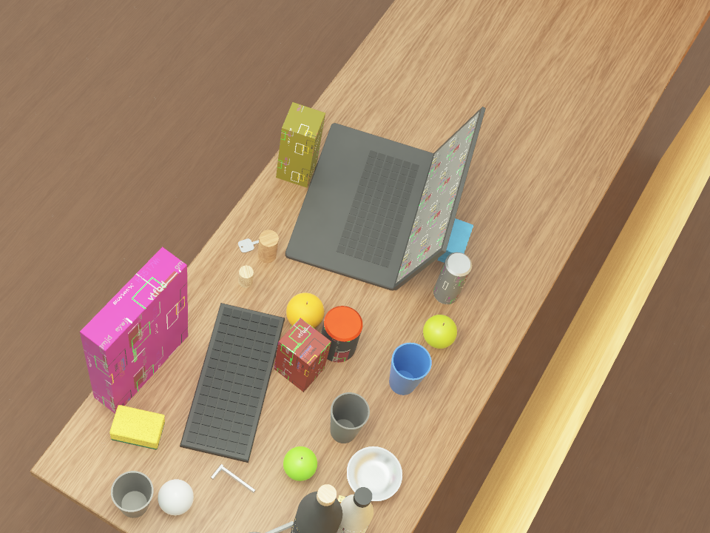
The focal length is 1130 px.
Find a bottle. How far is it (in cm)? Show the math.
Location: (319, 512)
Opposite edges: (298, 508), (341, 508)
Size in pixels = 341 - 298 = 43 px
Physical size ≈ 7.1 cm
Depth = focal length · physical size / size in pixels = 1130 · 7.1 / 43 = 186.6 cm
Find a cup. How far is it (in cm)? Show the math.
Location: (408, 366)
Opposite edges: (390, 386), (423, 347)
Size in pixels = √((423 - 390)² + (386 - 347)²) = 51 px
Physical size ≈ 9.9 cm
Depth = focal length · physical size / size in pixels = 1130 · 9.9 / 51 = 219.4 cm
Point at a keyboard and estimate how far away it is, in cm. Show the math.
Location: (233, 383)
Opposite edges: (213, 454), (250, 310)
Size in pixels = √((250 - 213)² + (454 - 310)²) = 149 px
Physical size ≈ 29.7 cm
Depth = focal length · physical size / size in pixels = 1130 · 29.7 / 149 = 225.2 cm
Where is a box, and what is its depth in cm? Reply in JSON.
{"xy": [458, 238], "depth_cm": 231.4}
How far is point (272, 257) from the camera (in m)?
2.275
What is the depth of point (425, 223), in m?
2.277
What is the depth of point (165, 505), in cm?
198.7
